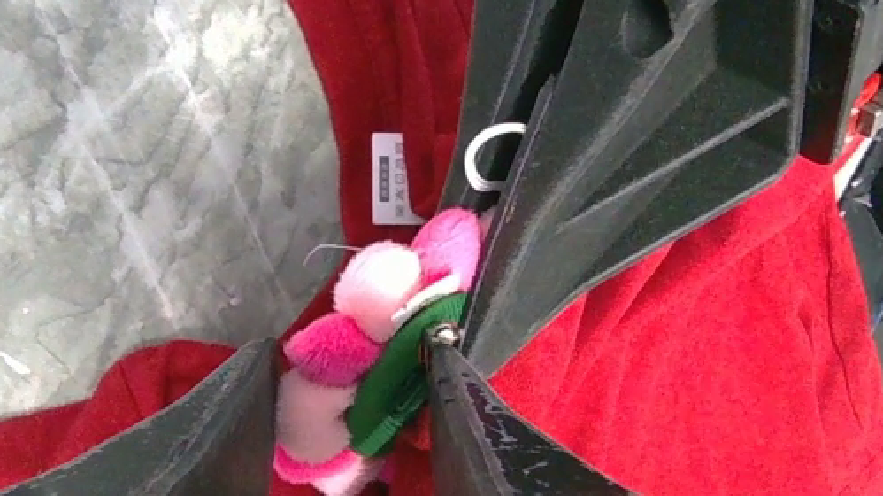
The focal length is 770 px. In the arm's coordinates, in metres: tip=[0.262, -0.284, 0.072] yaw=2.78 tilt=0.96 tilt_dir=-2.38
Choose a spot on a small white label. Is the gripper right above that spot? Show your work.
Small white label: pixel (397, 179)
Spot straight below the gripper: (352, 360)
Offset right in the image ≈ 0.041 m
Offset up in the image ≈ 0.038 m
Image right, in the arm's axes = (cos(yaw), sin(yaw)) = (cos(2.78), sin(2.78)) = (-0.935, 0.354)
Image up, in the arm's axes = (-sin(yaw), cos(yaw)) = (-0.354, -0.935)
Move = offset right · image right + offset up · image up = 0.041 · (-0.935, 0.354) + 0.038 · (-0.354, -0.935) = (-0.052, -0.021) m
Goal = tip + move = (0.262, -0.284) + (-0.052, -0.021) = (0.210, -0.305) m
Distance to move = √((-0.052)² + (-0.021)²) = 0.056 m
Lined up (within 0.02 m)? 0.056 ≥ 0.02, so no
